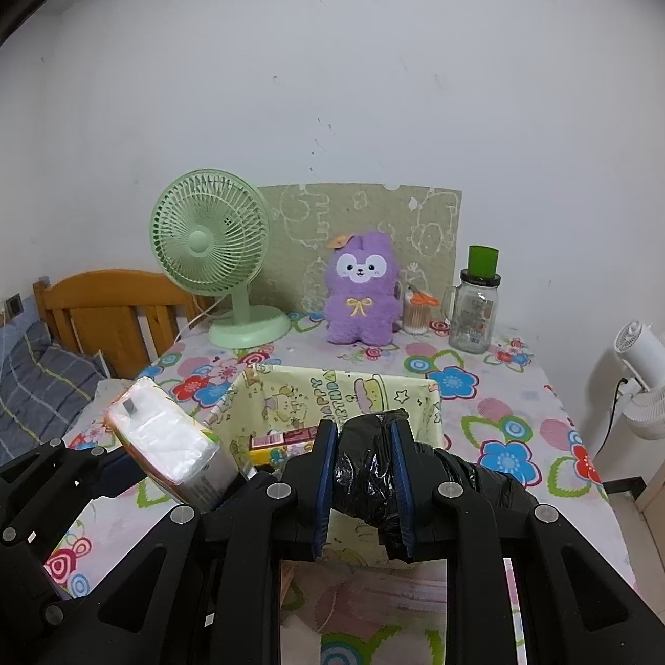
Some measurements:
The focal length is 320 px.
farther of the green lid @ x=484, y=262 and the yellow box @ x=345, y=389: green lid
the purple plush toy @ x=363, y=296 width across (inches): 5.2
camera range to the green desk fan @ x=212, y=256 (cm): 43.0
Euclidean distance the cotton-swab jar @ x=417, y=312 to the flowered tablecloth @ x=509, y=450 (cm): 32.6
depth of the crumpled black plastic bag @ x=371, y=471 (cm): 10.4
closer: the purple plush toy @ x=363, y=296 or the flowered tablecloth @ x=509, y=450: flowered tablecloth
